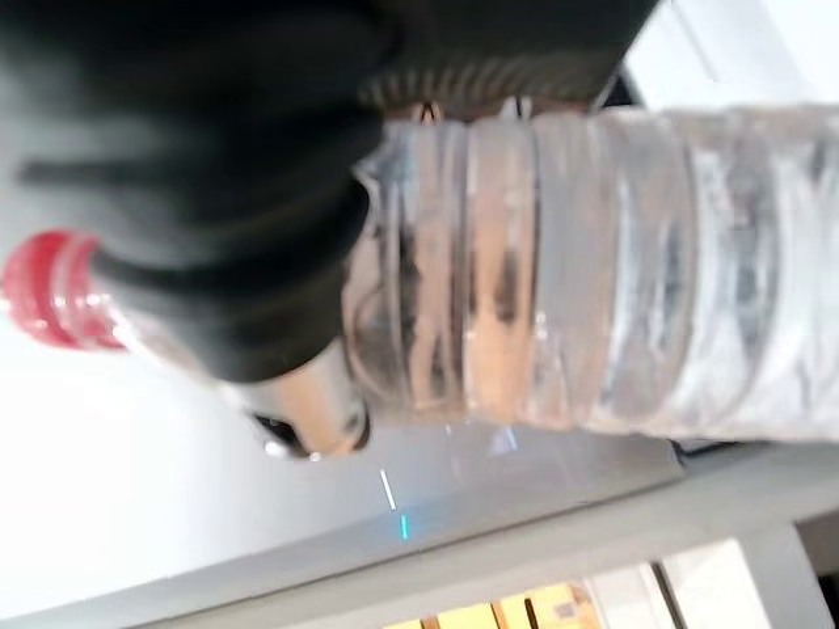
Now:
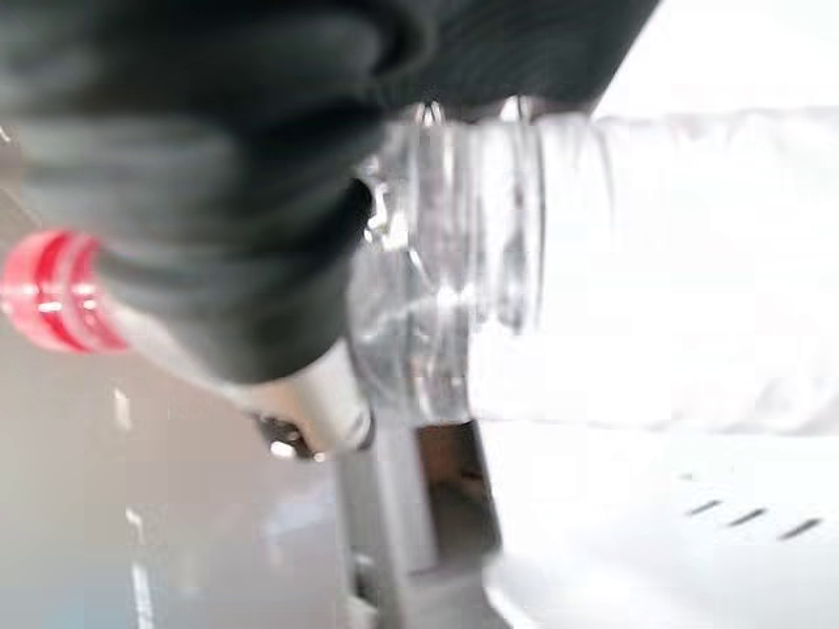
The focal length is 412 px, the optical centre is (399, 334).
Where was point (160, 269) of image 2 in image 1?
on the gripper
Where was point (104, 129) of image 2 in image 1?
on the gripper
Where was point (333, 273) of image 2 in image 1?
on the gripper
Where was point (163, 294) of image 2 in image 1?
on the gripper
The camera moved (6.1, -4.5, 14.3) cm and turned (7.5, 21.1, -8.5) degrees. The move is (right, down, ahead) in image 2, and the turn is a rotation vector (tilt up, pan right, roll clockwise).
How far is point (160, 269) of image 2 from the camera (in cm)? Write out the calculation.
Same point in image 1: it moves with the camera, so can't triangulate
Depth ≈ 6.8 cm
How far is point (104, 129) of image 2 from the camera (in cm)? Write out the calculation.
Same point in image 1: it moves with the camera, so can't triangulate
Depth ≈ 4.6 cm
